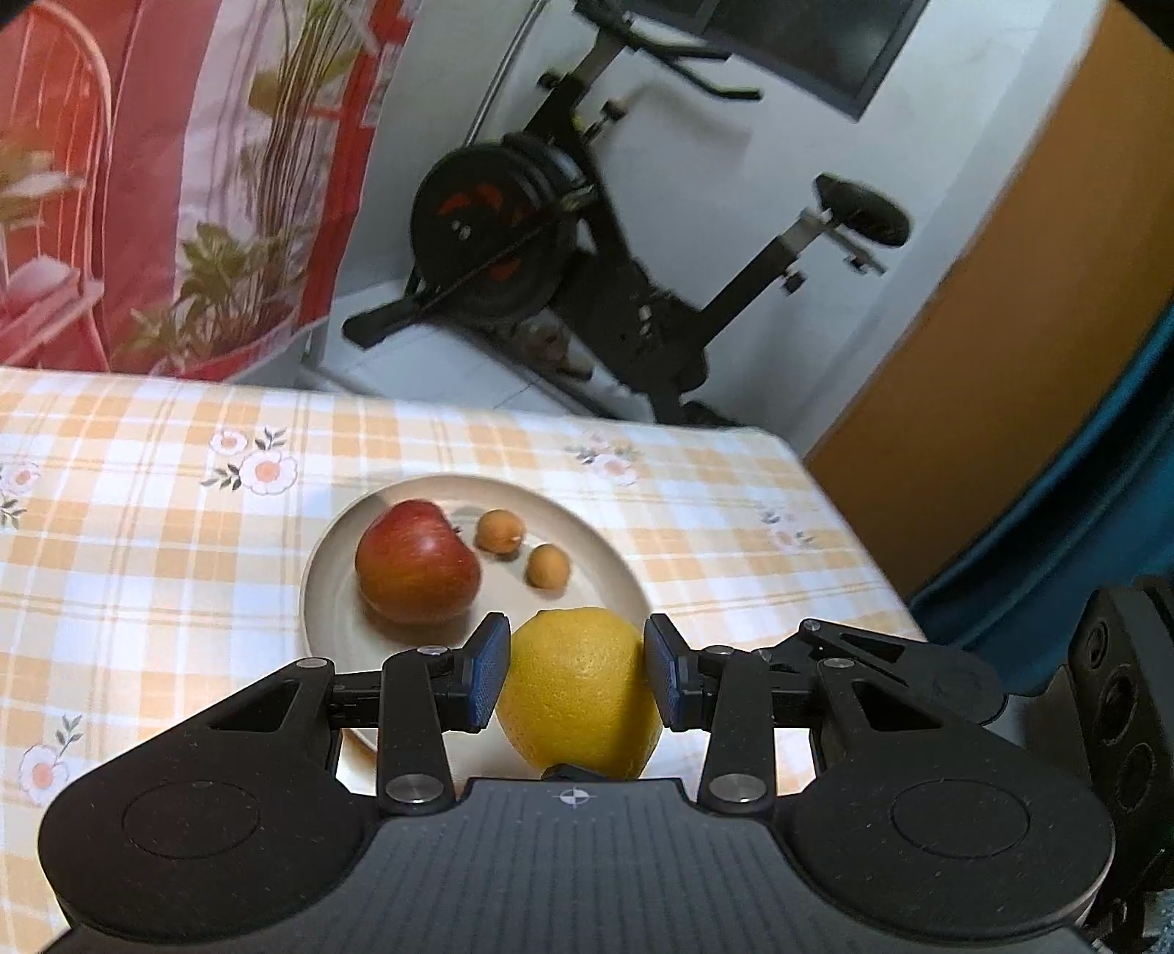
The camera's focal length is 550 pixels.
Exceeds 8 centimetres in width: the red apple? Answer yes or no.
no
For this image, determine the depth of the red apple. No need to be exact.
25 centimetres
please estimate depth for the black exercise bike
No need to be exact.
114 centimetres
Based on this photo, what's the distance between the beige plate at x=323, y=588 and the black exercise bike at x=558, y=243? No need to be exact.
107 centimetres
